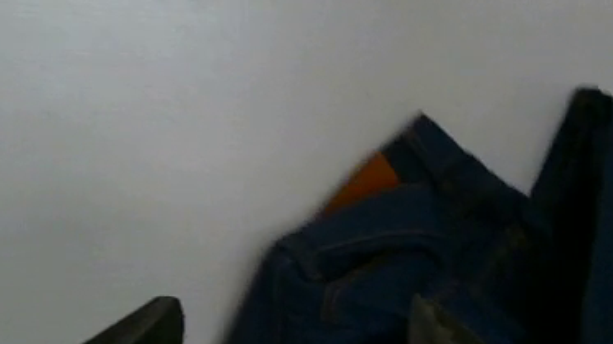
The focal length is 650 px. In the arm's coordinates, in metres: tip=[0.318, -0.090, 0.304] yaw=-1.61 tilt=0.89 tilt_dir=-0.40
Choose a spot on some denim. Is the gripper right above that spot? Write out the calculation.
Denim: at (567, 275)
Going straight down, the gripper lands at: (132, 237)
Offset right in the image ≈ 0.333 m
Offset up in the image ≈ -0.036 m
Image right, in the arm's axes = (cos(yaw), sin(yaw)) = (cos(-1.61), sin(-1.61)) = (-0.039, -0.999)
Image up, in the arm's axes = (-sin(yaw), cos(yaw)) = (0.999, -0.039)
Move = offset right · image right + offset up · image up = 0.333 · (-0.039, -0.999) + (-0.036) · (0.999, -0.039) = (-0.049, -0.331) m
New position = tip + move = (0.318, -0.090) + (-0.049, -0.331) = (0.269, -0.421) m
Length of the move = √((-0.049)² + (-0.331)²) = 0.335 m
Lined up (within 0.02 m)? 0.335 ≥ 0.02, so no
